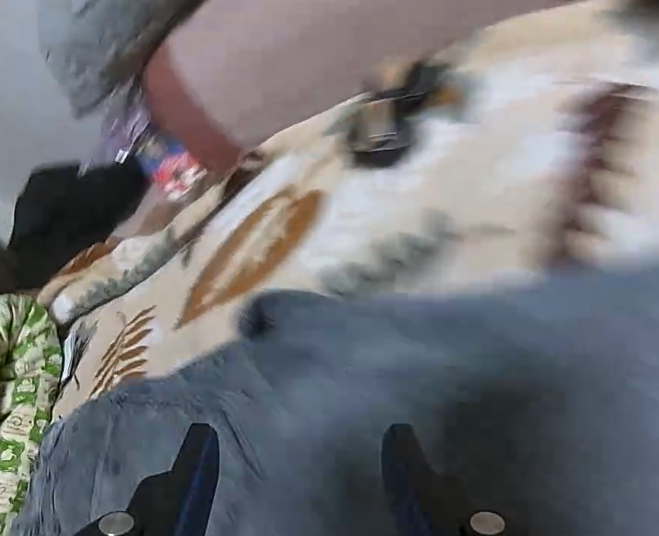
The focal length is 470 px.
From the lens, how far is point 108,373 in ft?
1.437

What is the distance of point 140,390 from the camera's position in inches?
12.95

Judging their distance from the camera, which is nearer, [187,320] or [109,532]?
[109,532]

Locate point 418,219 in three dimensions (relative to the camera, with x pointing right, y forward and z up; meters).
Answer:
(0.058, 0.296, 0.032)

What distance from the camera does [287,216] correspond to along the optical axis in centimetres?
38.7

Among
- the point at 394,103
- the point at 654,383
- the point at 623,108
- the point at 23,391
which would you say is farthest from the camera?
the point at 23,391

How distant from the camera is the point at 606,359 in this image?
169mm

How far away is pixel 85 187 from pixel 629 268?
0.634 m

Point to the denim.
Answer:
(565, 403)

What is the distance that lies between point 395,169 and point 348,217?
0.050 m

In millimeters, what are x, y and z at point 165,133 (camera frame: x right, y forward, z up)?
(-214, 577, 184)

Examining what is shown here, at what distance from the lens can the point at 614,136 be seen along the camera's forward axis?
226mm

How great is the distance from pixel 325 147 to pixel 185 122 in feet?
0.739

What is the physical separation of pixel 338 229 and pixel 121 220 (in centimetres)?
40.6

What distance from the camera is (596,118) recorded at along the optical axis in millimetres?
243

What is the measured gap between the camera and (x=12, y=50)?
0.705 m

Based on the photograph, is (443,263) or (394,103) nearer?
(443,263)

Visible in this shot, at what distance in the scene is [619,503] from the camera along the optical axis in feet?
0.436
